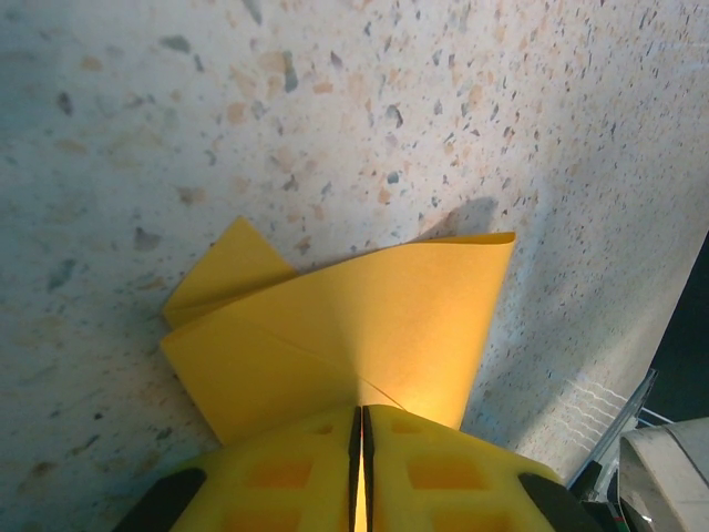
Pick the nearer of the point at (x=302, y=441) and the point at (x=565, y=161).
The point at (x=302, y=441).

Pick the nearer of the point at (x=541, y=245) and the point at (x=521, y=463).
The point at (x=521, y=463).

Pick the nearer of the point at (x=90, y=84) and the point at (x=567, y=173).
The point at (x=90, y=84).

